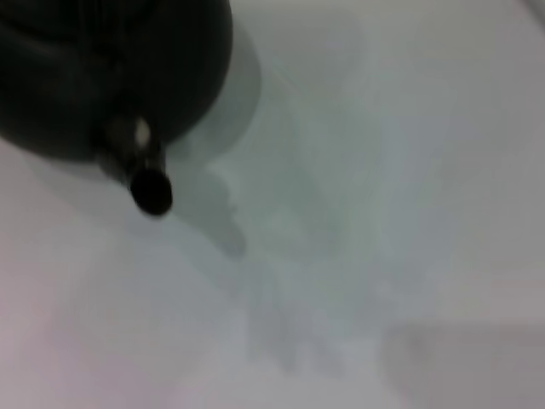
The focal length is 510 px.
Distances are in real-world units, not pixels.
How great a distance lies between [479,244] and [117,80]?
215 millimetres

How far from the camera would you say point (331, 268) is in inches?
11.09

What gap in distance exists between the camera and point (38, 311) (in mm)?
251

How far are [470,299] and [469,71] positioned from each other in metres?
0.15

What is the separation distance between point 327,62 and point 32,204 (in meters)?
0.19

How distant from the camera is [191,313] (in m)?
0.26

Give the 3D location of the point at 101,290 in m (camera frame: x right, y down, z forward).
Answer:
(-0.088, 0.042, 0.259)

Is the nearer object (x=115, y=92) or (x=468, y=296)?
(x=115, y=92)

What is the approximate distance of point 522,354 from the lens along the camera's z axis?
28.2 centimetres

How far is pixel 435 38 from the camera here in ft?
1.14

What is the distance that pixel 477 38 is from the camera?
35.2 cm

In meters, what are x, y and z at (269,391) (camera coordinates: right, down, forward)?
(-0.004, 0.091, 0.255)

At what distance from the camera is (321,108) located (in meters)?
0.32

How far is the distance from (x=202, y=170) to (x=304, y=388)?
12.7 cm

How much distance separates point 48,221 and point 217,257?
3.45 inches

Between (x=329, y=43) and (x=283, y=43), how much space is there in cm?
3.1

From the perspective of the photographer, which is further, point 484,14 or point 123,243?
point 484,14

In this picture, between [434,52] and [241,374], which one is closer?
[241,374]

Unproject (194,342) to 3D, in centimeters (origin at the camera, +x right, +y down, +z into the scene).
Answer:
(-4.2, 6.8, 25.7)

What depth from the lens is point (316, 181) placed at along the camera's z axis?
0.977 feet

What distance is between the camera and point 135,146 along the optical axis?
203 mm
